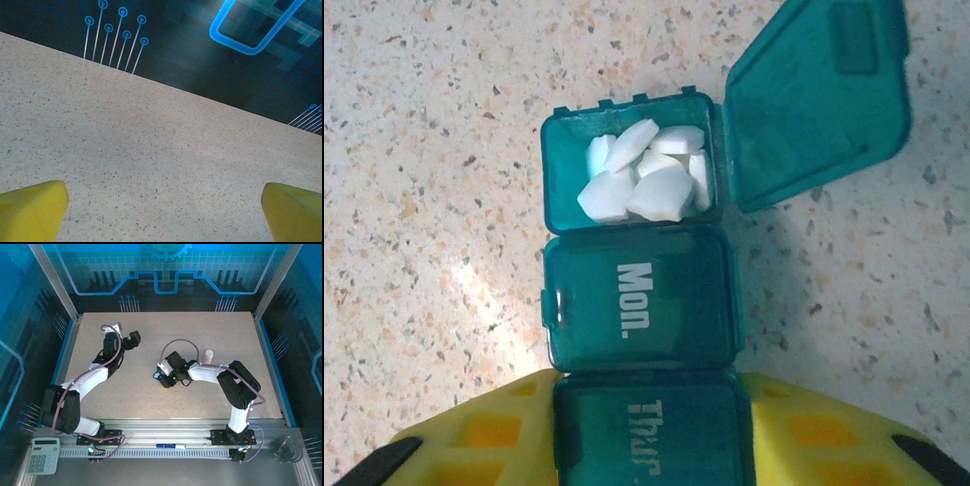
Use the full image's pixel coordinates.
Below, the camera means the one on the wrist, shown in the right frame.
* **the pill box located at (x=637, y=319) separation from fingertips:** 26 millimeters
